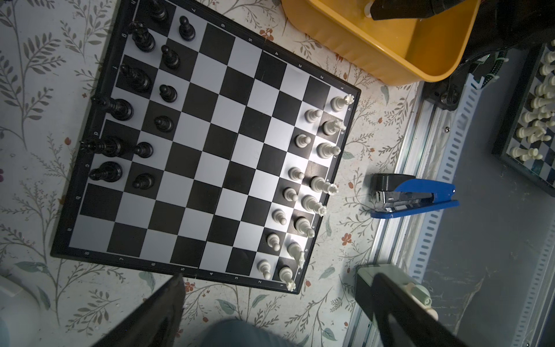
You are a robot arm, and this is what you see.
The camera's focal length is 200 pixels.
<question>A vertical line starts at the photo's centre and slides sideways. To cross the blue stapler before reaching a side edge, which way should it slide, right or left?</question>
<answer>right</answer>
<question>If the robot shifts sideways to the camera's left, does it go away from or toward the blue stapler?</question>
<answer>away from</answer>
